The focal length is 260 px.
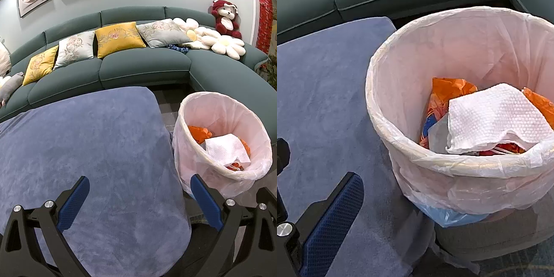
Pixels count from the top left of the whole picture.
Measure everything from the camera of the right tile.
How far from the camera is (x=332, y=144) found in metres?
0.356

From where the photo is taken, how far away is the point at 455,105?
31.0 centimetres

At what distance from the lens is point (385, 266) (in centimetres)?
25.1

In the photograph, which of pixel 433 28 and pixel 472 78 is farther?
pixel 472 78

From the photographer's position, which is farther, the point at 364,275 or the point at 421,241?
the point at 421,241

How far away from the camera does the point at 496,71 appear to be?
37.7cm

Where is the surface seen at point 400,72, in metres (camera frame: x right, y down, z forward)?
(-0.021, -0.085, 0.325)

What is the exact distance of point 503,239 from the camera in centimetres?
38.5

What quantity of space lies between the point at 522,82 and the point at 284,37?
1.033 metres

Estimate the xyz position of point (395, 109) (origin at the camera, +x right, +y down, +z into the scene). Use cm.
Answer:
(-2.5, -3.6, 32.2)

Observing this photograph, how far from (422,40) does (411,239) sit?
0.255 m

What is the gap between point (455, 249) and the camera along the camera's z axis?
1.307 ft

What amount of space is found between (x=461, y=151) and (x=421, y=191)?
0.063m

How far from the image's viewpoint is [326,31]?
1.790ft

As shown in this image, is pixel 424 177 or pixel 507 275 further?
pixel 507 275

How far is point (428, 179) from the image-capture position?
0.247 meters

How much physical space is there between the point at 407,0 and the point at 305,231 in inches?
39.19
